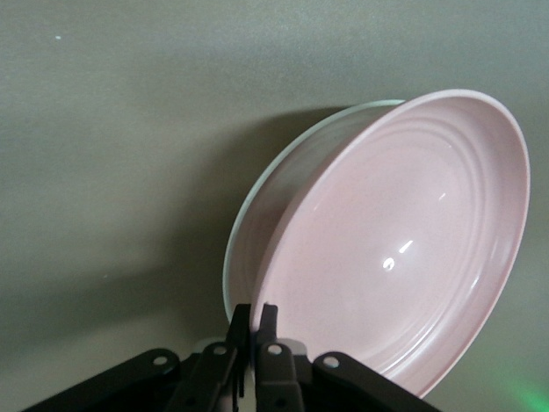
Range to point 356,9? around 0.187m
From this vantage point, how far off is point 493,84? around 0.237m
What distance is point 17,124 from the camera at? around 0.152m
